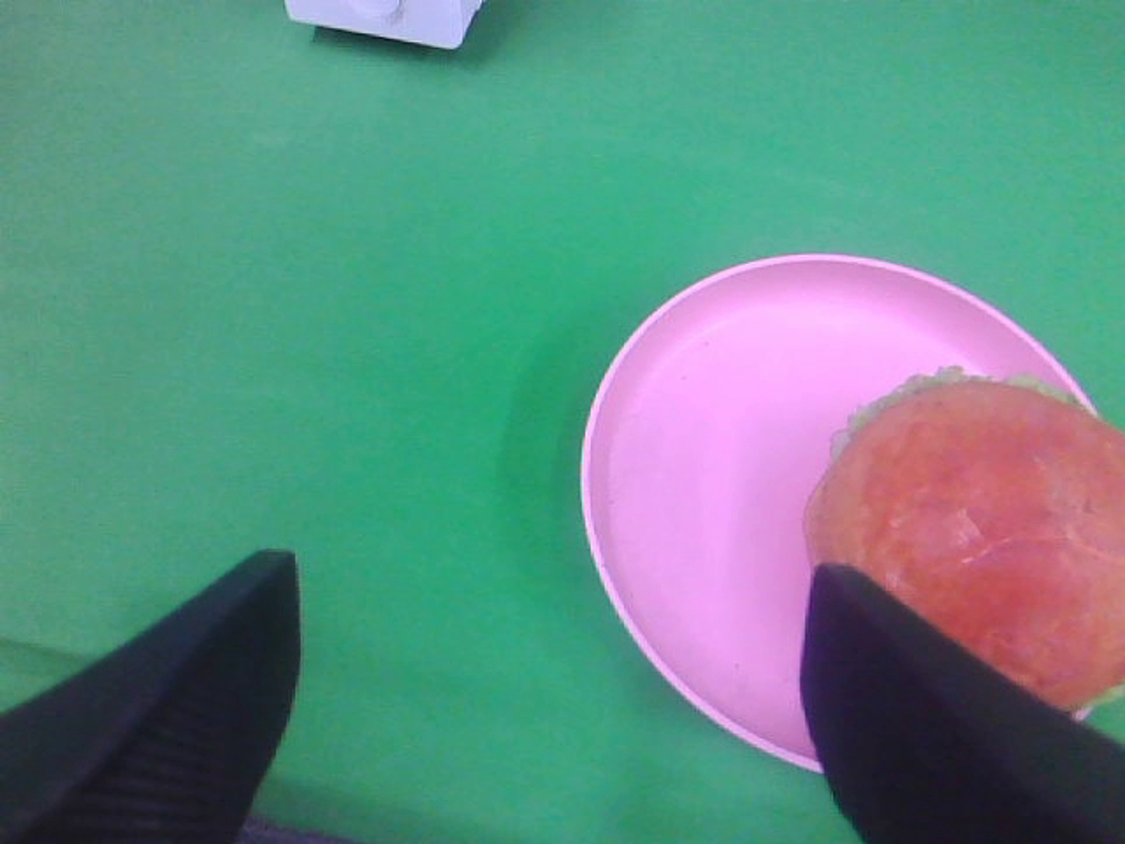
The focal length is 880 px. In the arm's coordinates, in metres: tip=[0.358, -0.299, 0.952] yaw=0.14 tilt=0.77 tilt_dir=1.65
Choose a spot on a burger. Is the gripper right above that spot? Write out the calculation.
Burger: pixel (976, 530)
Spot straight below the gripper: (517, 708)
Error right in the image ≈ 0.126 m
Error up in the image ≈ 0.042 m
Image right, in the arm's axes = (cos(yaw), sin(yaw)) = (cos(0.14), sin(0.14)) = (0.990, 0.140)
Image up, in the arm's axes = (-sin(yaw), cos(yaw)) = (-0.140, 0.990)
Move = error right × image right + error up × image up = 0.126 × (0.990, 0.140) + 0.042 × (-0.140, 0.990) = (0.119, 0.059) m
Goal = tip + move = (0.358, -0.299) + (0.119, 0.059) = (0.477, -0.240) m
Length of the move = √(0.119² + 0.059²) = 0.133 m
Lined up (within 0.02 m)? 0.133 ≥ 0.02, so no
